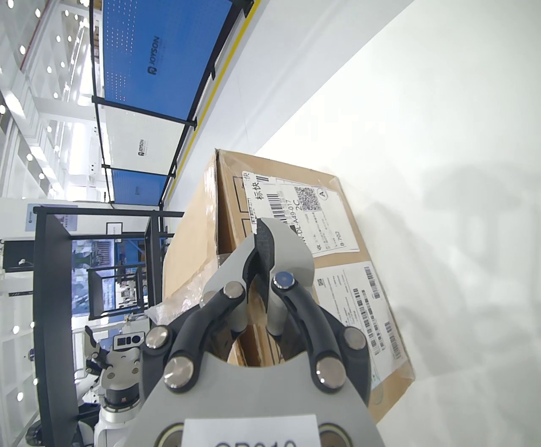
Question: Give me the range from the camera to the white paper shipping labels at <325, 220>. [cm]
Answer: 19.7 centimeters or so.

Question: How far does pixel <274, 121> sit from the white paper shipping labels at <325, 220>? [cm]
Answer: I get 126.9 centimeters.

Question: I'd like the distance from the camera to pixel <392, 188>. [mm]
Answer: About 202 millimeters.

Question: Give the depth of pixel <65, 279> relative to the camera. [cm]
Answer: I'd say 75.8 centimeters.

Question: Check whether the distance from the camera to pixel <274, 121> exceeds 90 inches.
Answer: No

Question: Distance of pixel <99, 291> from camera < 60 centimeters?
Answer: No

